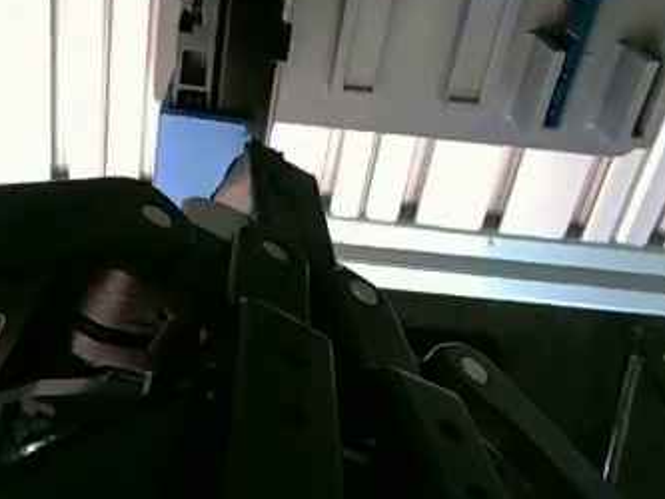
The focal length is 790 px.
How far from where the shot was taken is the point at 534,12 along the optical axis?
320 mm

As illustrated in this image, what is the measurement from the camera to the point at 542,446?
0.369 feet

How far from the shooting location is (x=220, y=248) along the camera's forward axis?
122 millimetres

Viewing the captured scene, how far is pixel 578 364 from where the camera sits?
1.449 meters

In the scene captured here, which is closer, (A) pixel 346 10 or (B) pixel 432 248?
(A) pixel 346 10

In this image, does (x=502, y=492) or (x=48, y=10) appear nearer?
(x=502, y=492)

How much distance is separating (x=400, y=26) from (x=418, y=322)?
108.2 centimetres

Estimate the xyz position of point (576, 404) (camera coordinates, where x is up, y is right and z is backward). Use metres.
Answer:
(-0.277, 0.428, -1.484)

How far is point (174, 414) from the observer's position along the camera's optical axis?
85 millimetres

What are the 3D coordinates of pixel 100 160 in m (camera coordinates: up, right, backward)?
(0.040, -0.103, -0.341)

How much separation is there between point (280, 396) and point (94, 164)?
0.280 m

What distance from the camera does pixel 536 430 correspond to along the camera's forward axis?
116 millimetres

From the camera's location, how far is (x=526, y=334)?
4.629 feet

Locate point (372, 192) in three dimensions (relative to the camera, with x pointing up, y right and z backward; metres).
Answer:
(0.025, 0.017, -0.362)

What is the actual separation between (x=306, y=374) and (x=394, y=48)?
24.7 cm

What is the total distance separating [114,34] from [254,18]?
0.554 ft

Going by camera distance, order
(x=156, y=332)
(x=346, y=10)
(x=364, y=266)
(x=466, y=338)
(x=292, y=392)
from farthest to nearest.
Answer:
(x=466, y=338), (x=364, y=266), (x=346, y=10), (x=156, y=332), (x=292, y=392)

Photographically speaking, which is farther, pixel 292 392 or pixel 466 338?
pixel 466 338

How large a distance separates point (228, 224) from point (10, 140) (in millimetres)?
235

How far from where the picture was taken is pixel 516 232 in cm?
38.2

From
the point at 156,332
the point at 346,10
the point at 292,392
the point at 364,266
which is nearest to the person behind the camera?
the point at 292,392

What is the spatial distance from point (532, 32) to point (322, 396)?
265 millimetres

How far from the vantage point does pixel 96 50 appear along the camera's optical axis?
1.034 ft
